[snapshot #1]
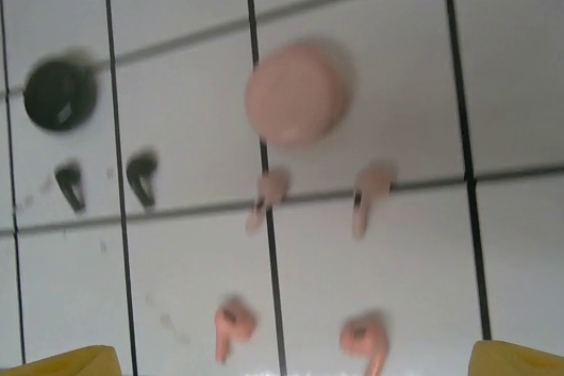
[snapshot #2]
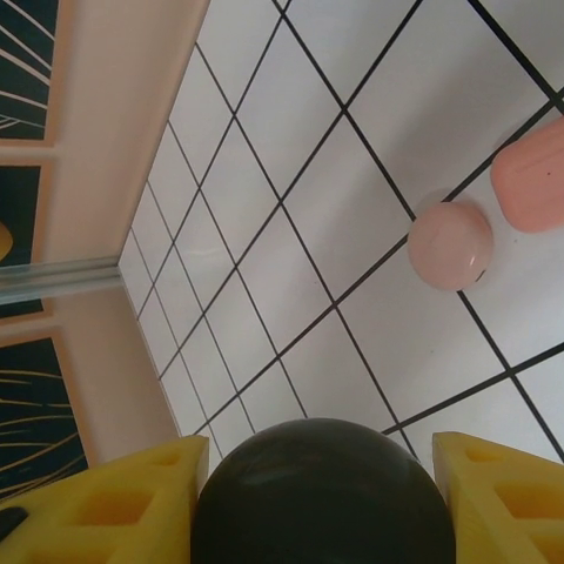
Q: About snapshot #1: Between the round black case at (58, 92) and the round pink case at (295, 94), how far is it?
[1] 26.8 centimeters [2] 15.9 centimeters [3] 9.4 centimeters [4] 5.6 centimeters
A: [2] 15.9 centimeters
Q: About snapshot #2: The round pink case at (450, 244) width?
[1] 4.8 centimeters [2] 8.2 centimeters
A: [1] 4.8 centimeters
